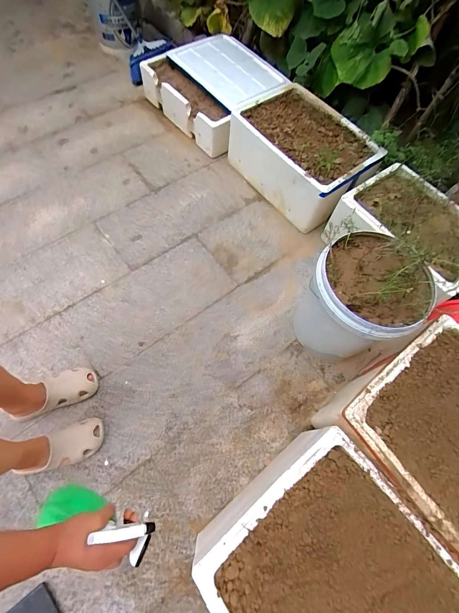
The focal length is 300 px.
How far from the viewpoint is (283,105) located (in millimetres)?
1316

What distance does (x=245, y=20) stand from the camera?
1.507 metres

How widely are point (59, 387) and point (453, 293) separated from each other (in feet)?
4.296

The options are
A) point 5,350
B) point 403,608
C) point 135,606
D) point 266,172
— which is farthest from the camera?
point 266,172

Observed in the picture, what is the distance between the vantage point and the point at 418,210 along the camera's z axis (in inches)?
44.45

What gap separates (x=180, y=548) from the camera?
0.827 m

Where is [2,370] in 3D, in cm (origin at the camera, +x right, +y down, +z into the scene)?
(-57.4, 16.1, 75.5)

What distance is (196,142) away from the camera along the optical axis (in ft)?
4.622

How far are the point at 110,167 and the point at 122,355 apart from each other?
877mm

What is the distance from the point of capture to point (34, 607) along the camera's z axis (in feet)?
2.476

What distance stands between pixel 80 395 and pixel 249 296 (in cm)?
67.0

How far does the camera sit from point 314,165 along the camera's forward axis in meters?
1.157

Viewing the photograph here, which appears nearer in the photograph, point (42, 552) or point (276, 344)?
point (42, 552)

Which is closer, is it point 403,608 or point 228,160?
point 403,608

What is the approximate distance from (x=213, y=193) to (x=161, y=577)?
1346mm

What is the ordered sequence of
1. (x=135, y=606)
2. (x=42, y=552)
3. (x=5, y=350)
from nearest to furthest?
(x=42, y=552)
(x=135, y=606)
(x=5, y=350)

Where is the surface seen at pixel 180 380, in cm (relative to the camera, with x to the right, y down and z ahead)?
(-16.6, 24.8, 100.7)

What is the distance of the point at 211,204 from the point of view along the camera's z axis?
1307 millimetres

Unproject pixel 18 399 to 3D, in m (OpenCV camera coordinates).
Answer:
(-0.578, 0.255, 0.817)

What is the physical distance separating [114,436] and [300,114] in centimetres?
147.1

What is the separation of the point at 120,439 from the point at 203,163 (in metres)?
1.216

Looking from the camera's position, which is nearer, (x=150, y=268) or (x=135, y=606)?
(x=135, y=606)

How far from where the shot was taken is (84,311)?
1072 millimetres
